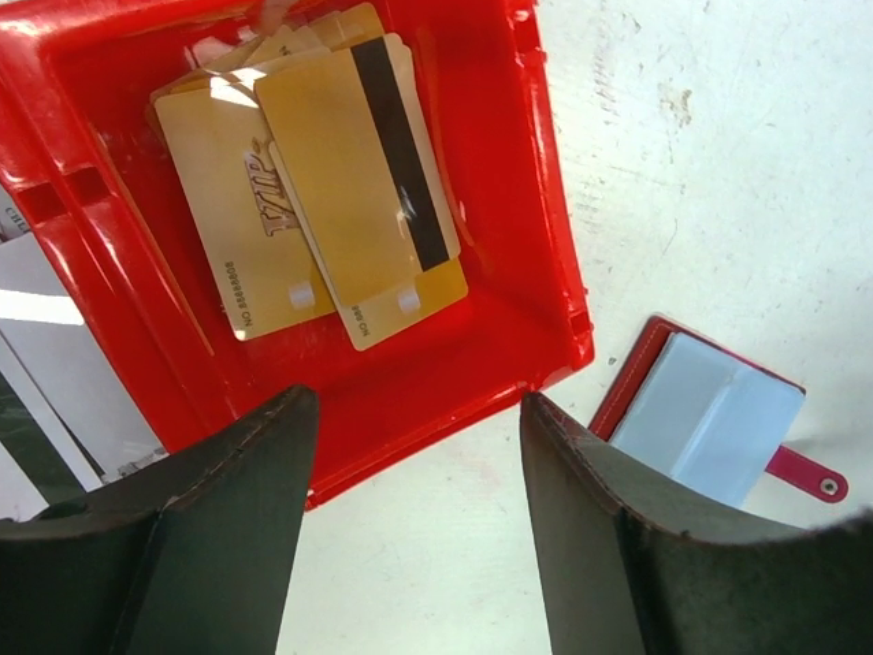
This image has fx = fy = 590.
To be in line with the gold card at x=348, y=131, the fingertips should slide 0.027m to the left.
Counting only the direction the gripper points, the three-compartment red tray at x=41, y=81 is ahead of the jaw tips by 0.030m.
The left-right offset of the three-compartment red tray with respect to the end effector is 0.073m to the left.
